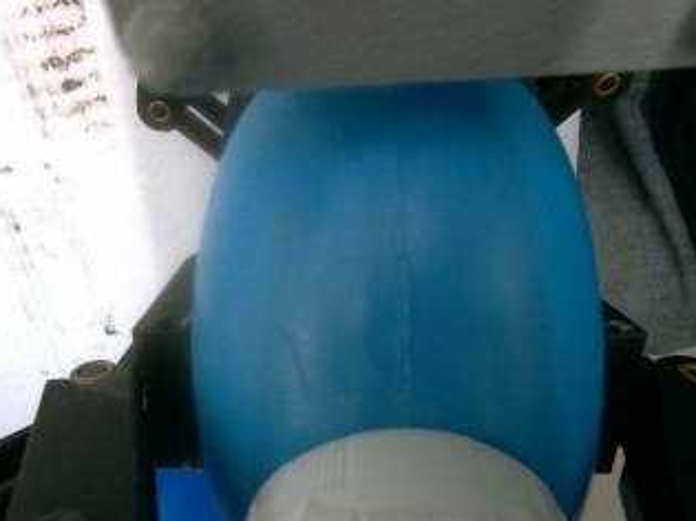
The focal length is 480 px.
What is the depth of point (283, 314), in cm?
6.5
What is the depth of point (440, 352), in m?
0.064
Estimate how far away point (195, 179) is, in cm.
24.6
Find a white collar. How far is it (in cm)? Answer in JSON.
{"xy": [403, 488], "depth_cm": 5.4}
